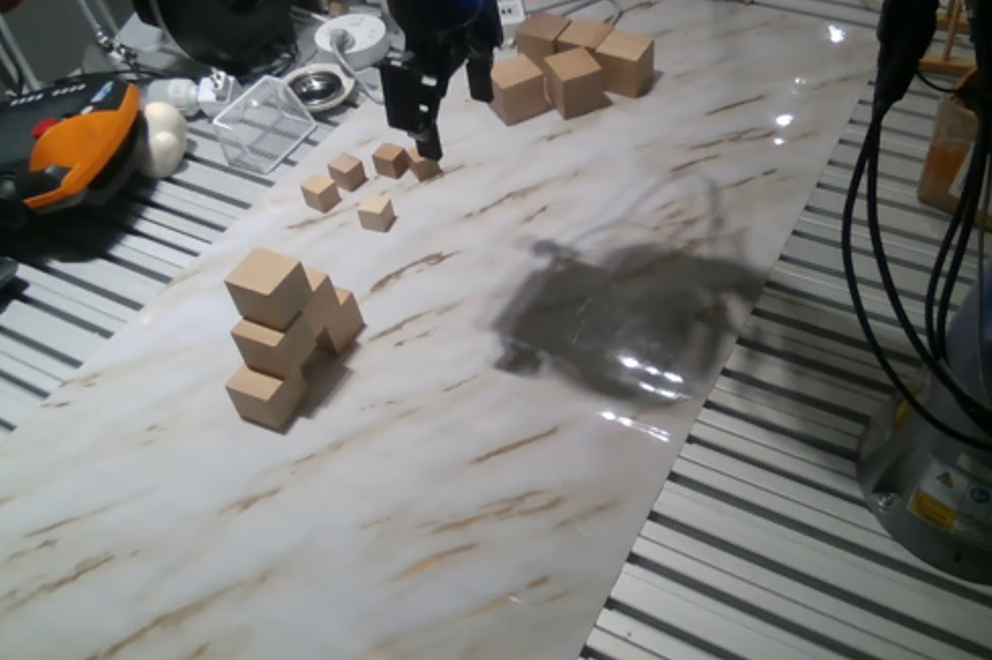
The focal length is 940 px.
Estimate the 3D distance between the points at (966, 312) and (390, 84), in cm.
47.4
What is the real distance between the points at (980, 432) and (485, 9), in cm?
52.5
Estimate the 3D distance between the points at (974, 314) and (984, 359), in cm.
3.5
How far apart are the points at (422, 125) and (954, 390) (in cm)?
46.6
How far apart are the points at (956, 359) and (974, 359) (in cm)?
1.4
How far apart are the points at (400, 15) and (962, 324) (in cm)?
48.8
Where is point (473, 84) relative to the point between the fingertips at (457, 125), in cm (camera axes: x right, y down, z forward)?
1.3, -4.1, 1.6
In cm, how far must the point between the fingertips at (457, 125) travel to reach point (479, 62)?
5.9
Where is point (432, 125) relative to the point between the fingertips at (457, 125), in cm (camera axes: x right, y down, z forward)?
-1.3, 1.2, -5.7
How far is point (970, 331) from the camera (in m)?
0.69
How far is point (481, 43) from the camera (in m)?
0.80
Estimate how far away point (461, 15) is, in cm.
72.8
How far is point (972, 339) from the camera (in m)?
0.68
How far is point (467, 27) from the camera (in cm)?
77.5
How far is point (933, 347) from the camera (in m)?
0.71
